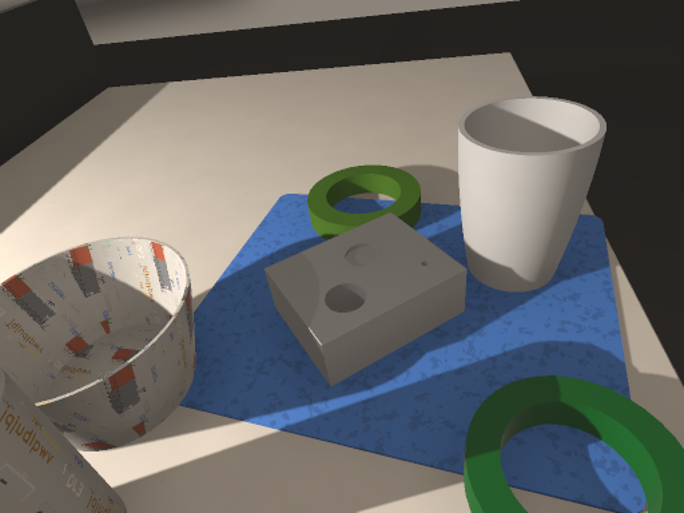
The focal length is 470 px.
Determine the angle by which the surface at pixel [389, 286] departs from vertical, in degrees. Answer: about 90 deg
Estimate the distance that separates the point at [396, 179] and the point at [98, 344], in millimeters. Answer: about 314 mm
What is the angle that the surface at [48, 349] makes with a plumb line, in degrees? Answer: about 16 deg
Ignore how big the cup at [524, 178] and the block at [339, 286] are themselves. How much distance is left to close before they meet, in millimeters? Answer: about 26 mm
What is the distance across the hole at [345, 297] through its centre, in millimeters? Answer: about 30 mm
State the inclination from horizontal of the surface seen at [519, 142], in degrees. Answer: about 87 deg
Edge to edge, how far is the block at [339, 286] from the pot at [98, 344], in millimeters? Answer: about 59 mm
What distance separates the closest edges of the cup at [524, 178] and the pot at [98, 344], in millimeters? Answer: about 203 mm
